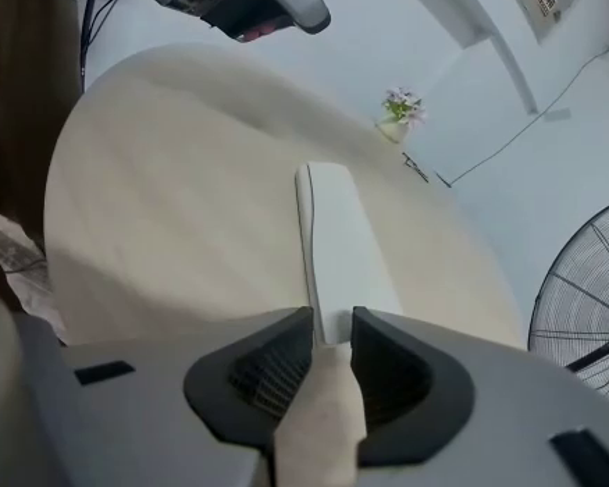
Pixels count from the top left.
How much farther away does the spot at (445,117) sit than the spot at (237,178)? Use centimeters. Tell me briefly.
The spot at (445,117) is farther by 71.1 cm.
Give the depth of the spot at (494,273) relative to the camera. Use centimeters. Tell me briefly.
The spot at (494,273) sits about 42.2 cm away.
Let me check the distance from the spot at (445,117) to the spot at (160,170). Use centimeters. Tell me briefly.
Somewhere around 132.6 cm.
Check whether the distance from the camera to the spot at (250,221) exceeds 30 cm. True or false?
False
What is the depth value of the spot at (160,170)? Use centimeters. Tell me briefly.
The camera is 13.2 cm from the spot at (160,170).
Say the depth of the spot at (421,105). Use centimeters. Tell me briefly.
Looks like 53.6 cm.
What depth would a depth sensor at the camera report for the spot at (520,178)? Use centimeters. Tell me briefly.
About 90.1 cm.
